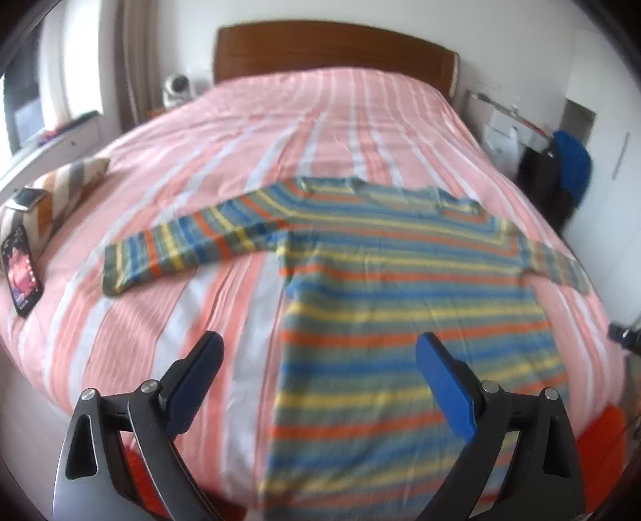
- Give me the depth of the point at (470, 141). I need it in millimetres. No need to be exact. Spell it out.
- Eight hundred eighty-eight millimetres.
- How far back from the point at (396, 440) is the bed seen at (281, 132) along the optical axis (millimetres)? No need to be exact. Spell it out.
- Four hundred six millimetres.
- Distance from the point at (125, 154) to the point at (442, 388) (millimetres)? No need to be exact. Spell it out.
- Seven hundred fifty millimetres.
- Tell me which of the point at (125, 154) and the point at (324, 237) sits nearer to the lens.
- The point at (324, 237).
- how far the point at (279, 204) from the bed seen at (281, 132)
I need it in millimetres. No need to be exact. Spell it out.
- Three hundred forty millimetres.
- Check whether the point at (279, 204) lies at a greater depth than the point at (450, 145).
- Nope.
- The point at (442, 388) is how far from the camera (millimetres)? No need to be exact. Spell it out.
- Seventy-eight millimetres.
